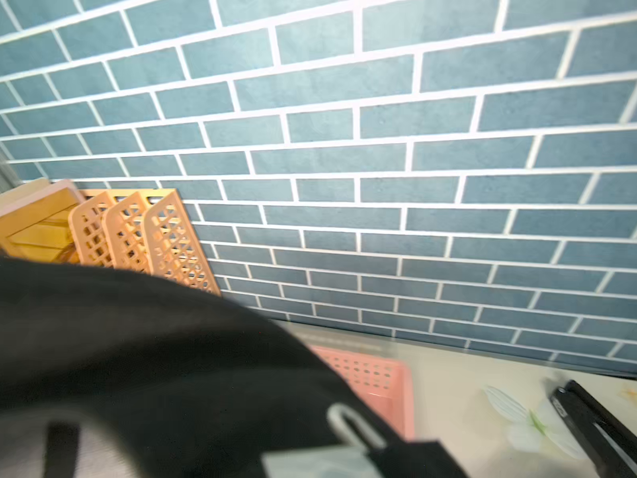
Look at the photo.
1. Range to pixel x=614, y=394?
41.6 cm
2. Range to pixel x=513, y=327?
43.7 cm
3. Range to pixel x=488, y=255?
39.0 cm
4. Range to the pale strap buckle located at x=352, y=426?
6.8 cm
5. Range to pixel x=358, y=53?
29.6 cm
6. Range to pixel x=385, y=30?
28.1 cm
